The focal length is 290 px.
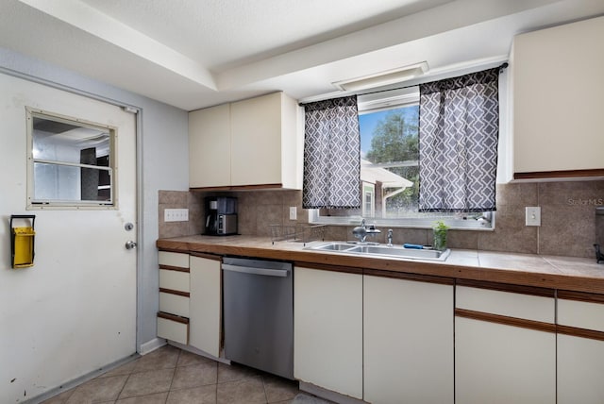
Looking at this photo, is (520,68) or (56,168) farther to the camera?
(56,168)

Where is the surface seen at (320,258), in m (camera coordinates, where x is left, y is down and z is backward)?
(-0.11, 0.35, -1.78)

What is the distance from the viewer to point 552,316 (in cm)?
126

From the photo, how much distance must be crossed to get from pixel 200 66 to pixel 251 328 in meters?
1.98

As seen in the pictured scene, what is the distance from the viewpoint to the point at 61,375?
1926mm

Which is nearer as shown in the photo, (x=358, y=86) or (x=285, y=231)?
(x=358, y=86)

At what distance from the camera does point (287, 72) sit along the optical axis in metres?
2.03

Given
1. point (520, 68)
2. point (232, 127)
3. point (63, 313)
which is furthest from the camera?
point (232, 127)

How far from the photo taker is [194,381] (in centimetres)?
203

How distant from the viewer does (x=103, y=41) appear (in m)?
1.61

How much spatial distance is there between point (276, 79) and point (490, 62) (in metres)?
1.42

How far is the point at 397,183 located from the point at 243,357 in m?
1.75

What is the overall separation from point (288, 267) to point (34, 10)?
1856mm

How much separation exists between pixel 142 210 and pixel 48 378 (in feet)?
4.03

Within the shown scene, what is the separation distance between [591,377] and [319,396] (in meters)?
1.38

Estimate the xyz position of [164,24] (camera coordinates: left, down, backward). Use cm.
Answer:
(81, -105, -170)

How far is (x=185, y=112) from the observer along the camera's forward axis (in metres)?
2.83

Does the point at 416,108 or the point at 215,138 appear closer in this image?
the point at 416,108

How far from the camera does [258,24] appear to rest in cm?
170

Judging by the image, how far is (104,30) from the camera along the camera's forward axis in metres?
1.60

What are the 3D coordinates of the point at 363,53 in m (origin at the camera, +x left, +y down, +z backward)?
(-0.37, -0.90, -1.74)

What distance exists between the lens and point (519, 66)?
1.53 meters

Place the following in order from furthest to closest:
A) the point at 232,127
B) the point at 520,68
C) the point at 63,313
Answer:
the point at 232,127
the point at 63,313
the point at 520,68
